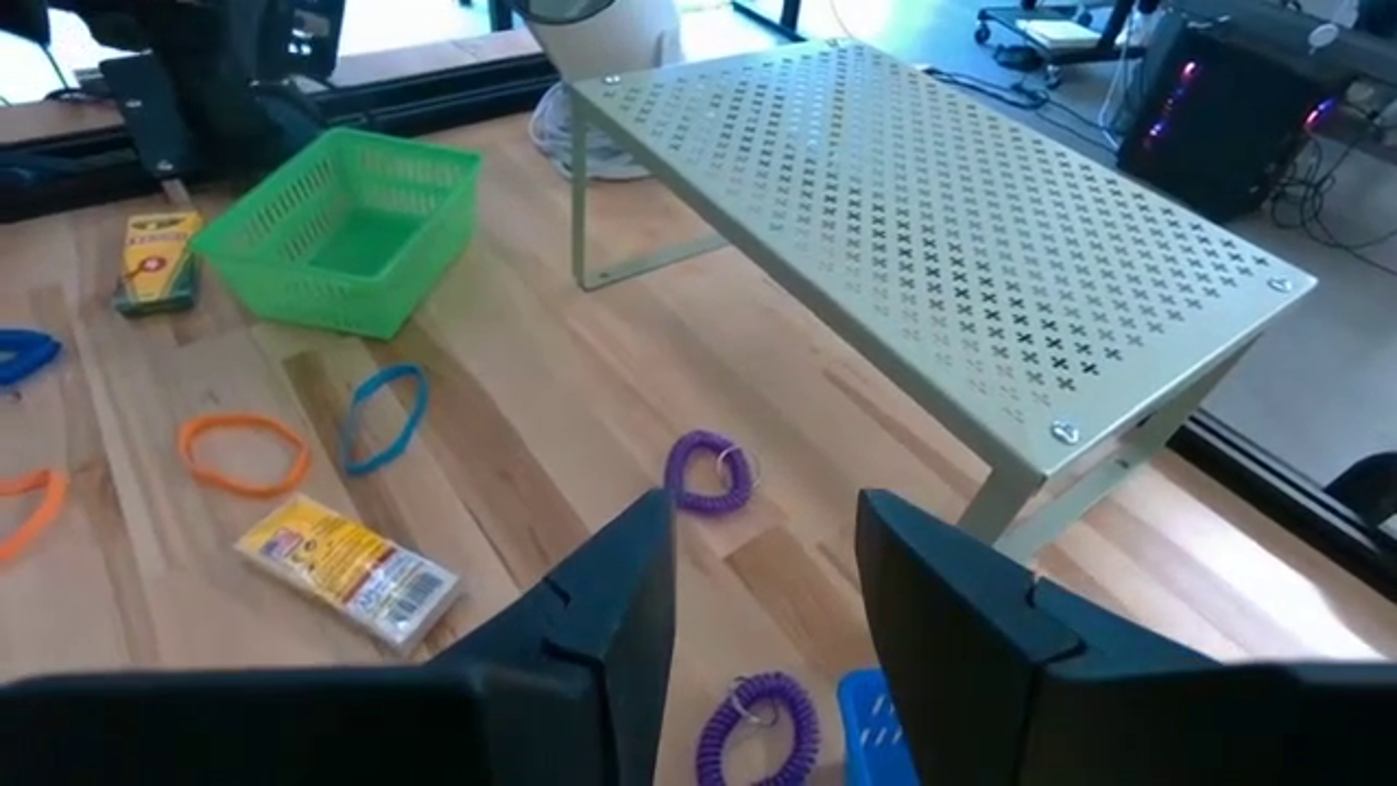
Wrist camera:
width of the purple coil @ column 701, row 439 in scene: 0.05m
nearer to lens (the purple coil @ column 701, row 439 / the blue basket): the blue basket
